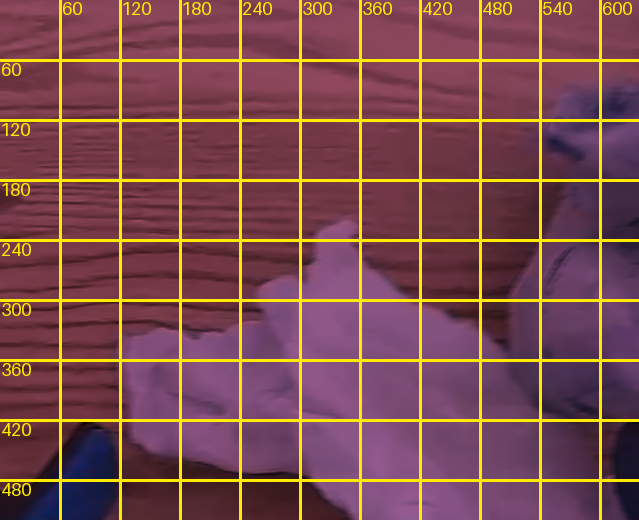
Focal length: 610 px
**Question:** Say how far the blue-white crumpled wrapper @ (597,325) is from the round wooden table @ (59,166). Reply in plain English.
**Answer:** The direct distance between the blue-white crumpled wrapper @ (597,325) and the round wooden table @ (59,166) works out to 145mm.

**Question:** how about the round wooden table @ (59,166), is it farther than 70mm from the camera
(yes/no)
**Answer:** yes

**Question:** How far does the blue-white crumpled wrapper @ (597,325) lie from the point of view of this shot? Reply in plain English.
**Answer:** The camera depth at the blue-white crumpled wrapper @ (597,325) is 102mm.

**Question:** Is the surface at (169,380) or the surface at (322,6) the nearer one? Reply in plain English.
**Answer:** Checking the surface at (169,380) against the surface at (322,6), the one with less depth is the surface at (169,380).

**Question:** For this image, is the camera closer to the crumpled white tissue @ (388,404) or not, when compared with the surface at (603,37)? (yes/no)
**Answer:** yes

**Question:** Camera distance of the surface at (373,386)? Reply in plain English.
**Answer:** The estimated depth of the surface at (373,386) from the camera is 117mm.

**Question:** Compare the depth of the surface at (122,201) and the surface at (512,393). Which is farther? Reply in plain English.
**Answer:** Of the surface at (122,201) and the surface at (512,393), the one with the larger depth is the surface at (122,201).

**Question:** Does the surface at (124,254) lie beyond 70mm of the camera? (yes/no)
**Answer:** yes

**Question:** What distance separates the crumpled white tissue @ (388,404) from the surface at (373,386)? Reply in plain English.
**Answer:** The segment joining the crumpled white tissue @ (388,404) and the surface at (373,386) has a length of 5mm.

